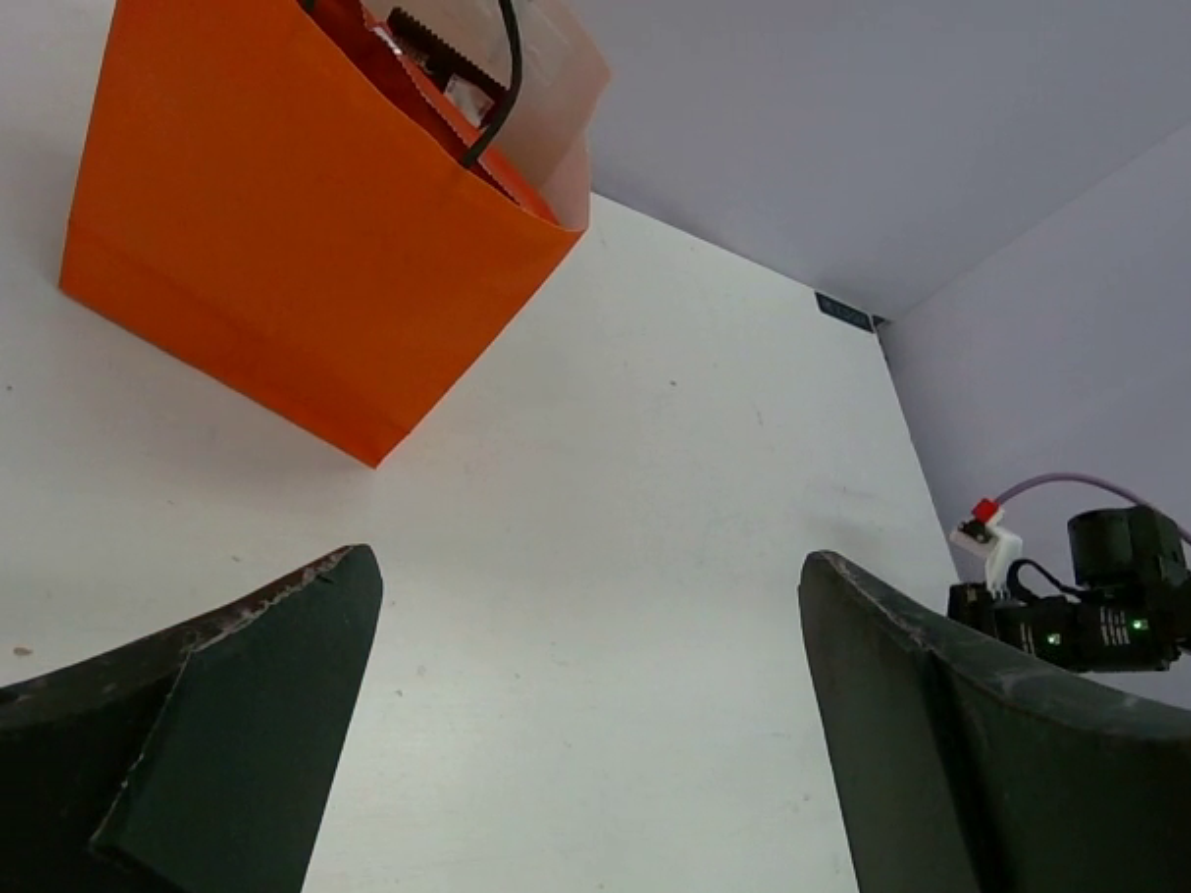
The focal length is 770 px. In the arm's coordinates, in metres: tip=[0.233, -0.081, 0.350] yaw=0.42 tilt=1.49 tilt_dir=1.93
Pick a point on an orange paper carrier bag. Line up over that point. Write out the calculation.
Orange paper carrier bag: at (295, 214)
Going straight down, the gripper lands at: (210, 819)
Error right in the image: about -0.063 m, after correcting for the viewing angle (in raw pixels, the point is right of the landing spot)
Error up in the image: about 0.224 m
Image right, in the arm's axes = (cos(yaw), sin(yaw)) = (cos(0.42), sin(0.42)) = (0.913, 0.408)
Image up, in the arm's axes = (-sin(yaw), cos(yaw)) = (-0.408, 0.913)
Move = error right * image right + error up * image up = -0.063 * (0.913, 0.408) + 0.224 * (-0.408, 0.913) = (-0.149, 0.179) m
Target = tip + move = (0.233, -0.081) + (-0.149, 0.179) = (0.084, 0.098) m
Distance to move = sqrt((-0.149)^2 + 0.179^2) = 0.233 m
Lined up to begin with (within 0.02 m)? 0.233 >= 0.02, so no
